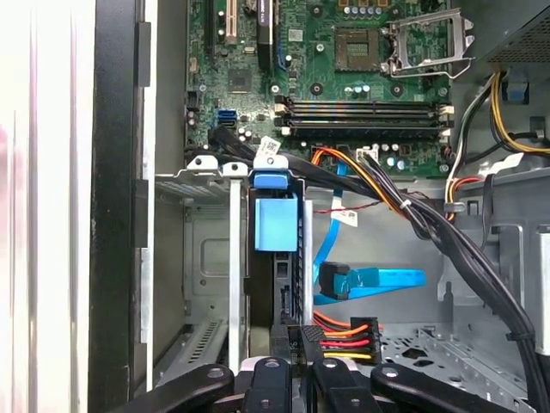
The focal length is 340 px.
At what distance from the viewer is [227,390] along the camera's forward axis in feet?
0.330

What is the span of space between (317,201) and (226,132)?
4.59 inches

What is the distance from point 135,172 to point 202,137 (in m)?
0.162

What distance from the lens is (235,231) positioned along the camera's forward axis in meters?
0.175

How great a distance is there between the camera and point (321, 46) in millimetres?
317

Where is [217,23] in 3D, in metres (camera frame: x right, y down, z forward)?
(-0.051, -0.173, 0.315)

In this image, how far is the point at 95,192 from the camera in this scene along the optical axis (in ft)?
0.506

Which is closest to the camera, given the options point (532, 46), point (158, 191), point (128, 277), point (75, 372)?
point (128, 277)

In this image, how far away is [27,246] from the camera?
32.8 centimetres

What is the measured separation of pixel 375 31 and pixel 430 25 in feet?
0.170

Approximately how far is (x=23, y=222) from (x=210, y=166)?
26.6cm

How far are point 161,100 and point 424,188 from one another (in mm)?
245

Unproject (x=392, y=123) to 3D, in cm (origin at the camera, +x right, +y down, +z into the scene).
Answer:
(10.8, -7.9, 30.9)

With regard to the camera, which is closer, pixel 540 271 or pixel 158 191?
pixel 540 271

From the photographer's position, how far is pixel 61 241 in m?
0.329

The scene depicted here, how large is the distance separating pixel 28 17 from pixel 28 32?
0.015 meters

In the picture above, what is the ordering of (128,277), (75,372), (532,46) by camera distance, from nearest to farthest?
(128,277)
(532,46)
(75,372)

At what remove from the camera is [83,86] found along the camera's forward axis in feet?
1.098

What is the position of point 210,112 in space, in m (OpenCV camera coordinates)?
(-0.057, -0.090, 0.315)

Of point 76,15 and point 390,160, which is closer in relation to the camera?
point 390,160

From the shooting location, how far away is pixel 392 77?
0.318 m

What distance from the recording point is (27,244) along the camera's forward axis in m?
0.328
